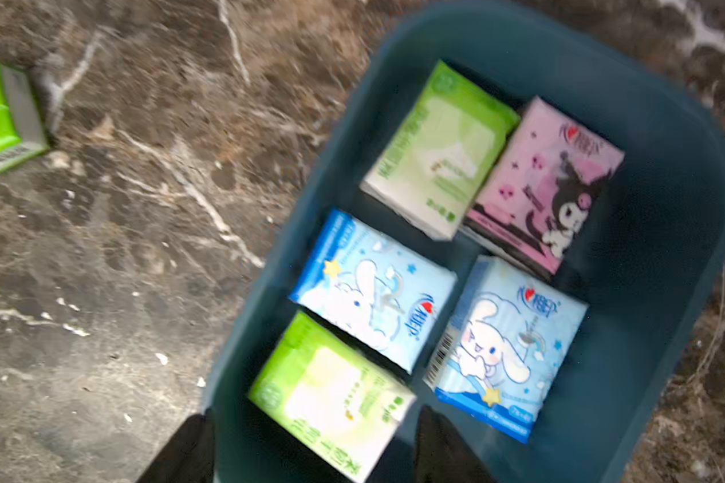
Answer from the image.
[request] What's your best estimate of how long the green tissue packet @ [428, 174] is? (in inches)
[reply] About 2.9 inches.
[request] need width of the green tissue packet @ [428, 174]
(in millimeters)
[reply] About 50 millimeters.
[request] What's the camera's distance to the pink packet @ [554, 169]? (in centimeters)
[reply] 19.2 centimeters, roughly.
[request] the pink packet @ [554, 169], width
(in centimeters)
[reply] Just about 5.0 centimeters.
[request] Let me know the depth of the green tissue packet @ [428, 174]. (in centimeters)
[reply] Somewhere near 19.6 centimeters.
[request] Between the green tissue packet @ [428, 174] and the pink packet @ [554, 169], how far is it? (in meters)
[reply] About 0.062 meters.
